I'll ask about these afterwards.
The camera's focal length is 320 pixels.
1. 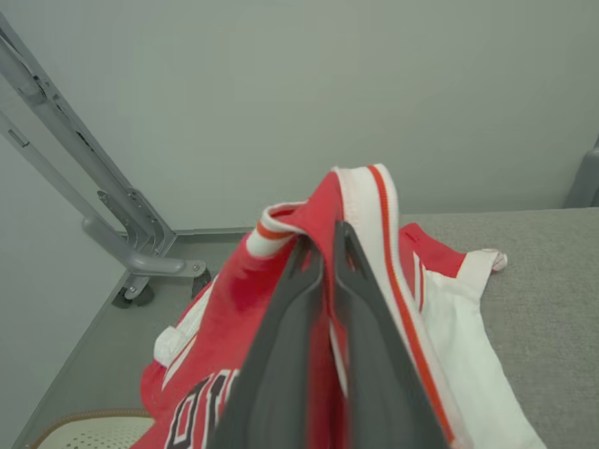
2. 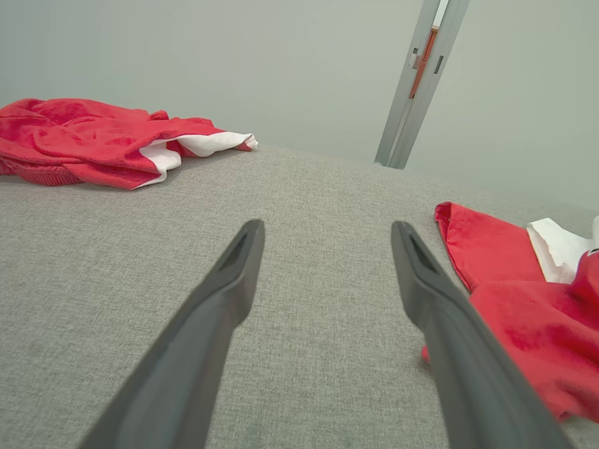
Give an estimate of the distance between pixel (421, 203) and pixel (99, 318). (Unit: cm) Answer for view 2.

Approx. 31.8 centimeters.

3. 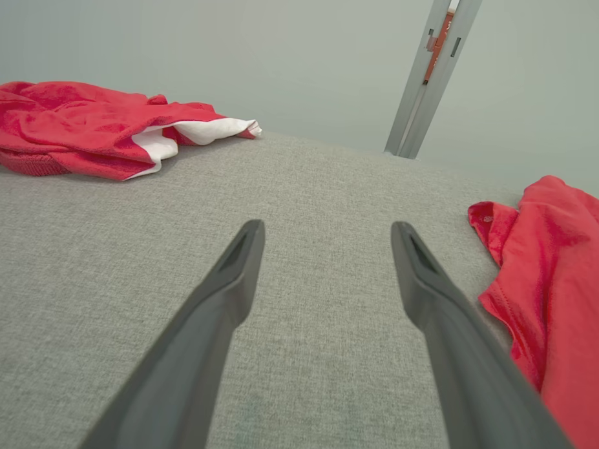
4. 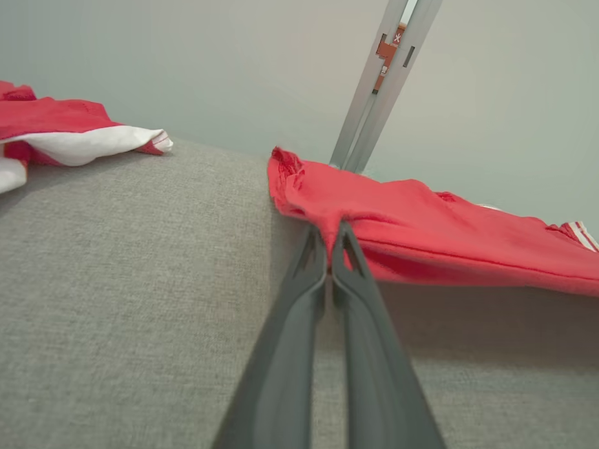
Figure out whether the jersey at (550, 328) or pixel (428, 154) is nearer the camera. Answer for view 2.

The jersey at (550, 328).

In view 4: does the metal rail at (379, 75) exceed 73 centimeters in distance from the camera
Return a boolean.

False

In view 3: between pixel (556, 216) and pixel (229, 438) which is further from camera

Pixel (556, 216).

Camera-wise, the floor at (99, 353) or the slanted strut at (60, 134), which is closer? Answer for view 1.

The slanted strut.

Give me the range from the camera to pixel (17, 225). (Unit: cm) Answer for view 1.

Approx. 58.3 centimeters.

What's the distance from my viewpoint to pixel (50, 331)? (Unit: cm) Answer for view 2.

Approx. 18.6 centimeters.

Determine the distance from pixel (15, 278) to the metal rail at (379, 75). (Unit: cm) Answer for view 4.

Approx. 57.9 centimeters.

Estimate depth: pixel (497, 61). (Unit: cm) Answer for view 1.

Approx. 42.7 centimeters.

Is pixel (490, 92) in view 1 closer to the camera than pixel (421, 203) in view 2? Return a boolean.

False

